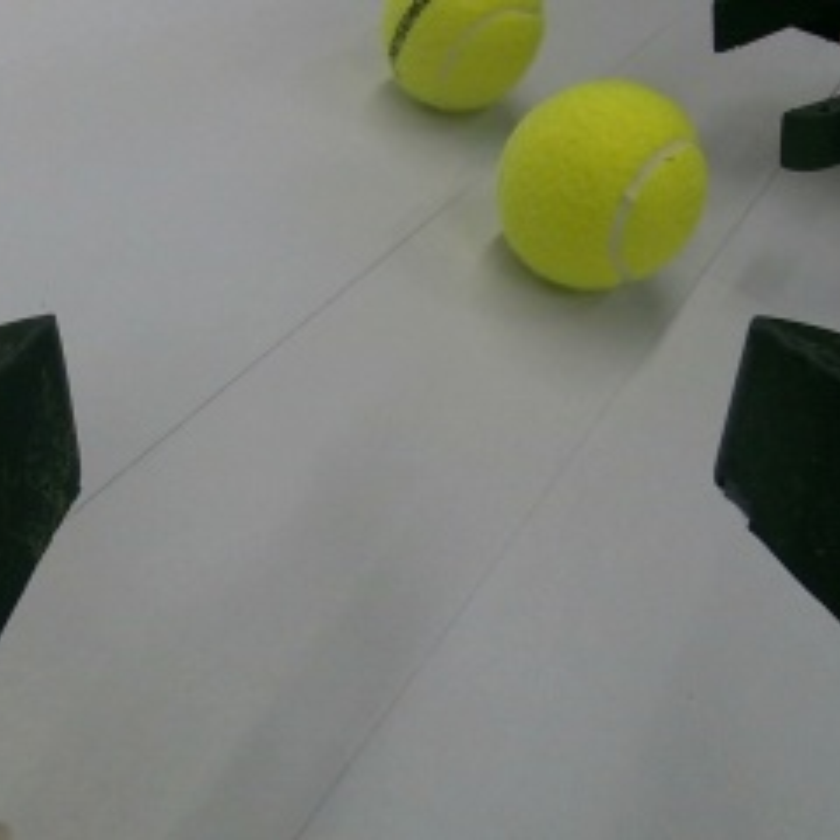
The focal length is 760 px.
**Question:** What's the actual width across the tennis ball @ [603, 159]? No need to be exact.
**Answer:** That'd be about 6 cm.

